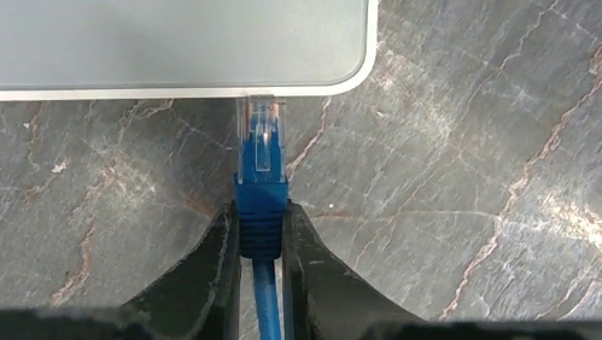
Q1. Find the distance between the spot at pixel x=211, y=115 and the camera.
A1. approx. 143 mm

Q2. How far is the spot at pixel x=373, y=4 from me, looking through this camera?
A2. approx. 134 mm

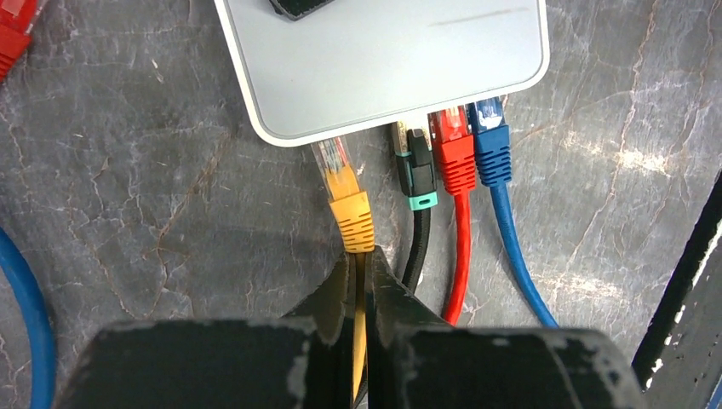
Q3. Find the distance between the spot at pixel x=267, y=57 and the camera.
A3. approx. 106 mm

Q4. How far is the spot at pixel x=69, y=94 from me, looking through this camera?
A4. approx. 116 mm

